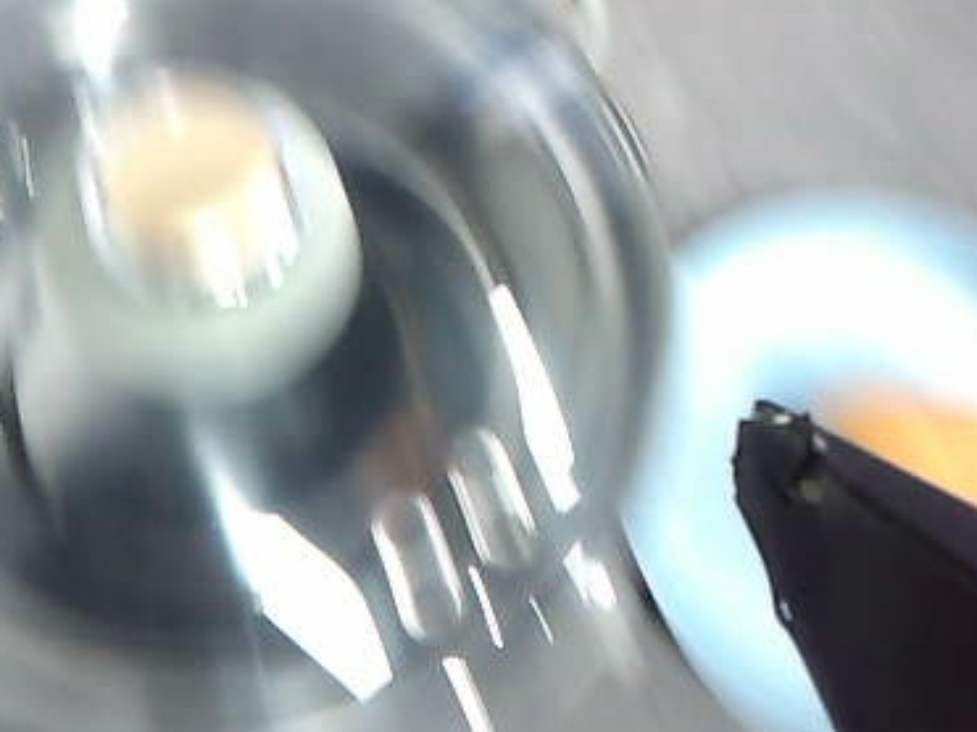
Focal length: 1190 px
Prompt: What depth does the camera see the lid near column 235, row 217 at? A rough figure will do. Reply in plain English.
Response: About 0.25 m from the camera.

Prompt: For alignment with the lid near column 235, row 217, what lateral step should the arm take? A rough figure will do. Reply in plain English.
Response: About 0.02 m to the left.

